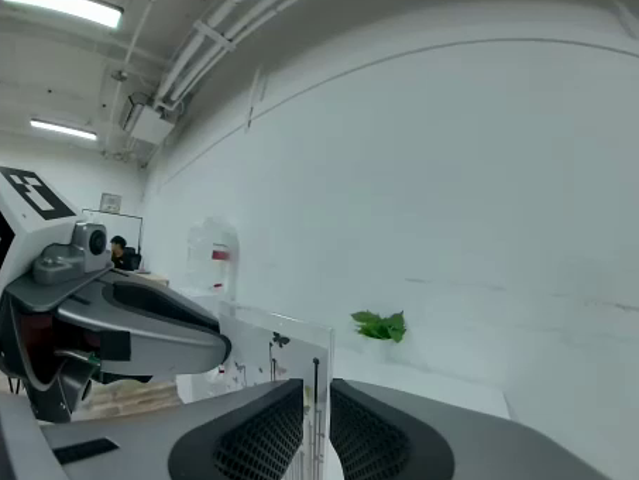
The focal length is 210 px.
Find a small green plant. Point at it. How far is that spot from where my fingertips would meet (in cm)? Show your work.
Where the fingertips would meet: pixel (312, 371), depth ≈ 10.7 cm
Small green plant: pixel (374, 326), depth ≈ 68.5 cm
Forward = object depth - fingertip depth = 68.5 - 10.7 = 57.8 cm
Right of the fingertips ≈ 16.8 cm
Down from the fingertips ≈ 13.3 cm
Straight-line distance = sqrt(forward^2 + right^2 + down^2) = sqrt(57.8^2 + 16.8^2 + 13.3^2) = 61.6 cm
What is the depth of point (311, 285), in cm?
95.7
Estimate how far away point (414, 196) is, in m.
0.72
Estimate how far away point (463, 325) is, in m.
0.60
